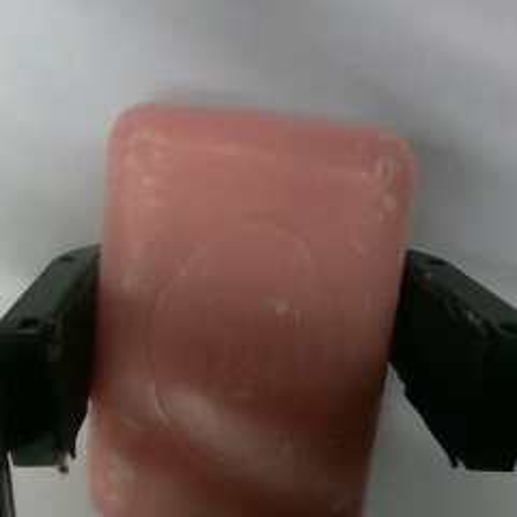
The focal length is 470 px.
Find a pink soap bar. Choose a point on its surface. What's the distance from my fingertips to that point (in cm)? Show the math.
Where the fingertips would meet: at (234, 285), depth ~ 11.2 cm
Pink soap bar: at (259, 199), depth ~ 6.5 cm
Forward = object depth - fingertip depth = 6.5 - 11.2 = -4.7 cm
Right of the fingertips ~ 0.0 cm
Down from the fingertips ~ -1.5 cm
Distance = sqrt(forward**2 + right**2 + down**2) = sqrt((-4.7)**2 + 0.0**2 + (-1.5)**2) = 4.9 cm
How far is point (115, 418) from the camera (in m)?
0.07
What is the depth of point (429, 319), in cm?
7.5
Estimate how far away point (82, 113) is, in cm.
10.3
